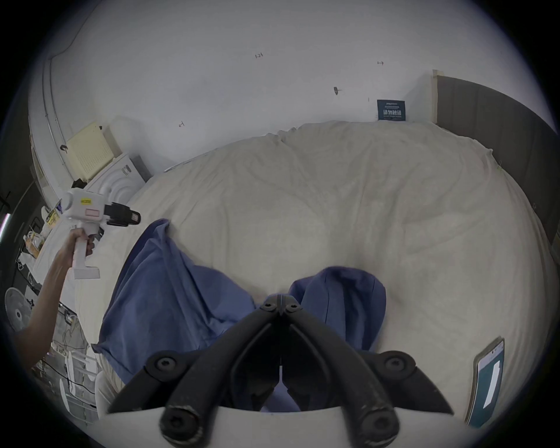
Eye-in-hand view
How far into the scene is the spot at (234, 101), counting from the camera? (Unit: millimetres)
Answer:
Estimated at 746 mm.
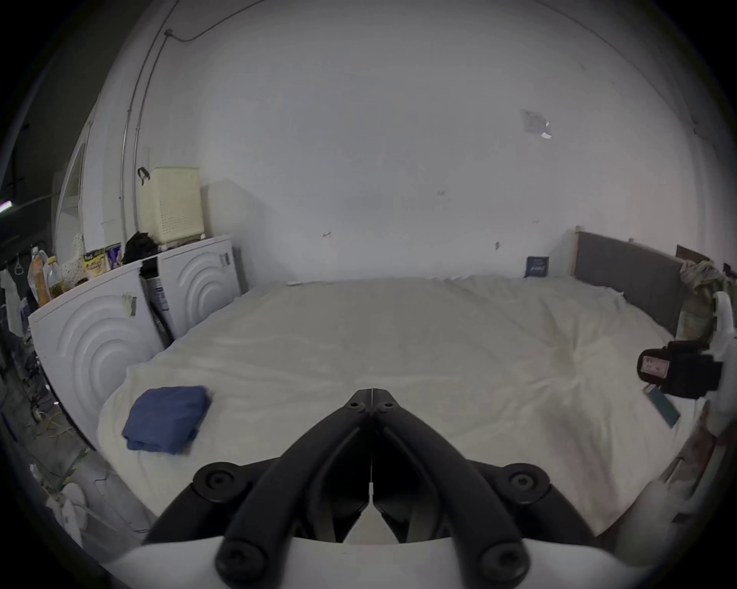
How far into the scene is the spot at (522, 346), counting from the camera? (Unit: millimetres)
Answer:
Estimated at 495 mm.
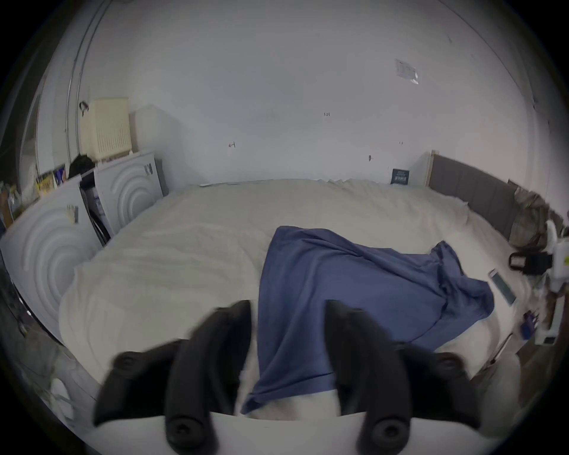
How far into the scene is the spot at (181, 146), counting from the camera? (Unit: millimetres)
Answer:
Estimated at 1018 mm.
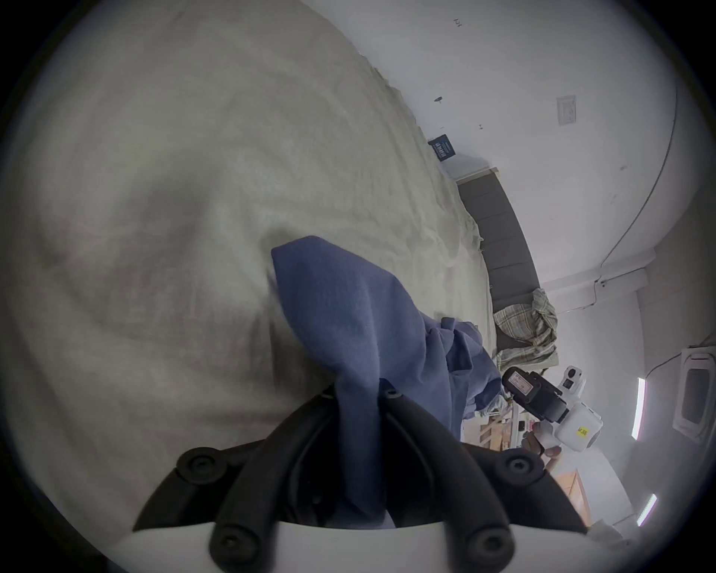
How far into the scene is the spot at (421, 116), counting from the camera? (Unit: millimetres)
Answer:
Estimated at 834 mm.
